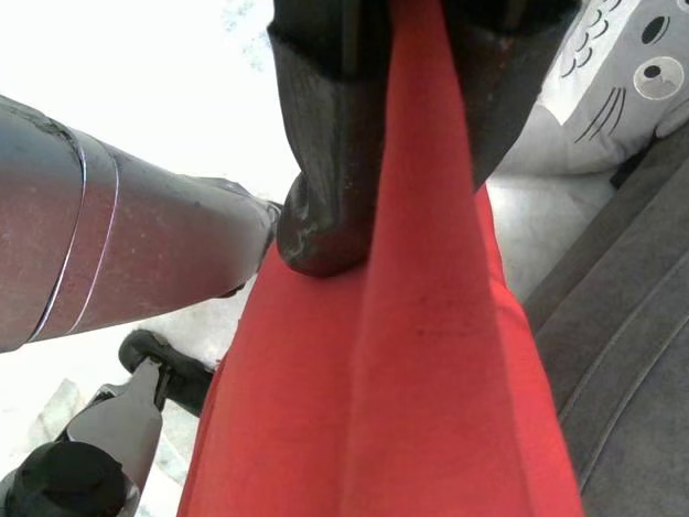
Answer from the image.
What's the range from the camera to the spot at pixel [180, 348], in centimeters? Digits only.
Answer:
65.2
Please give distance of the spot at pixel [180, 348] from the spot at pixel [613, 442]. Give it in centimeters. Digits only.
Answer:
56.0
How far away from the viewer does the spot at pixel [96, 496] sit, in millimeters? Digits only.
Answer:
347
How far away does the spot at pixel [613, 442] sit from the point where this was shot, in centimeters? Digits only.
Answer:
31.8
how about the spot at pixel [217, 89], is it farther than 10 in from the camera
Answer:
yes
